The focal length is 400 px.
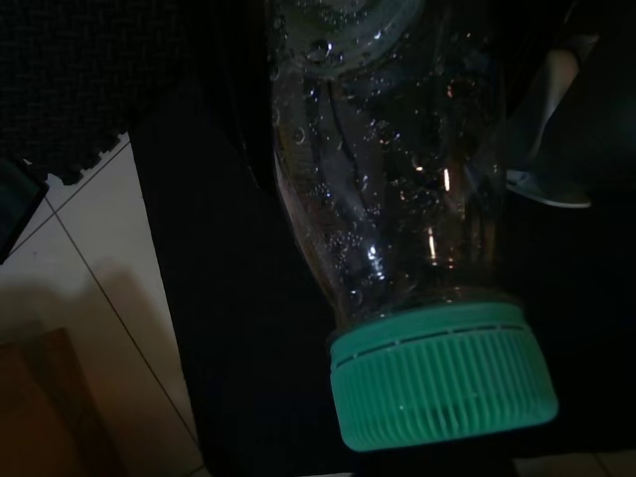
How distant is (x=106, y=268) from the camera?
31.30 inches

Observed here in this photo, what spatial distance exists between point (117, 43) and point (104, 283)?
45.3cm

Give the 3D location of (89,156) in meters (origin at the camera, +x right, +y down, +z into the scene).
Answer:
(-0.453, -0.174, 0.771)

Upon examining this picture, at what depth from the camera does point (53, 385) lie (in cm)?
71.4

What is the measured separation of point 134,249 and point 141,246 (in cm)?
1.7

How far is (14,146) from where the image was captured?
70.8 cm

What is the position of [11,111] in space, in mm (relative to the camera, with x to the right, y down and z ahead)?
(-525, -226, 664)

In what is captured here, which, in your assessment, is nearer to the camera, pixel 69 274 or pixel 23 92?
pixel 23 92

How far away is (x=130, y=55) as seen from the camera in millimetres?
660

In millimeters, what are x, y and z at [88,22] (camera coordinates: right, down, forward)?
(-361, -348, 611)

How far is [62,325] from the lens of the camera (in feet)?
2.709

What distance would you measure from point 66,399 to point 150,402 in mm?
149

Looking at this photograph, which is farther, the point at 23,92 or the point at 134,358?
the point at 134,358

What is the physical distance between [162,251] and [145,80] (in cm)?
31.2

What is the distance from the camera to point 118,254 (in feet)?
2.582

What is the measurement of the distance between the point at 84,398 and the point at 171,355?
0.211 meters

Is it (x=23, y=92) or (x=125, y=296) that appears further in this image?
(x=125, y=296)

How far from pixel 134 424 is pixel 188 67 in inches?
27.92

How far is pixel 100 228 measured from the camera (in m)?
0.793

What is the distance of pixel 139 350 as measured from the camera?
2.575 ft

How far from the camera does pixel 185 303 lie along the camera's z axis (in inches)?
29.48
